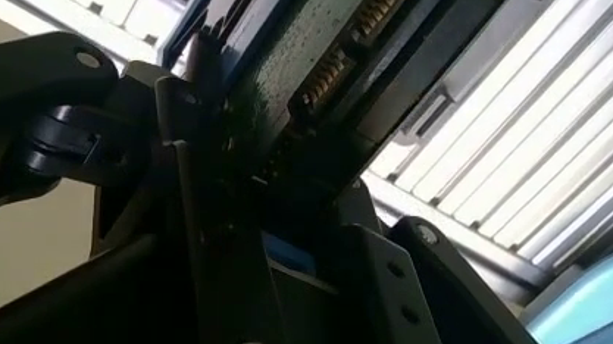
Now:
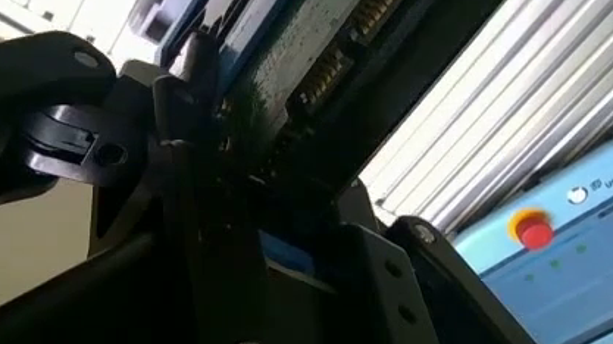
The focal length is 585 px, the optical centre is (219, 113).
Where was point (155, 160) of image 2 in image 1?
on the gripper
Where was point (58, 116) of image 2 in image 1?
moved
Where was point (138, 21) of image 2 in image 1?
out of view
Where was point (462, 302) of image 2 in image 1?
on the gripper
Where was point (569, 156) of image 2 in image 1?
out of view
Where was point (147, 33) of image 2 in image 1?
out of view
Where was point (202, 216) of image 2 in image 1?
on the gripper
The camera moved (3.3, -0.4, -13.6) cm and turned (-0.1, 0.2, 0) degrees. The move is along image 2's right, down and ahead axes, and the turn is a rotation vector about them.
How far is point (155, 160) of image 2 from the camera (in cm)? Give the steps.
Match in image 1: it moves with the camera, so can't triangulate
Estimated depth ~ 10.4 cm
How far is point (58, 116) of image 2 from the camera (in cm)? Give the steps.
Match in image 1: it moved, so can't triangulate
Estimated depth ~ 10.6 cm
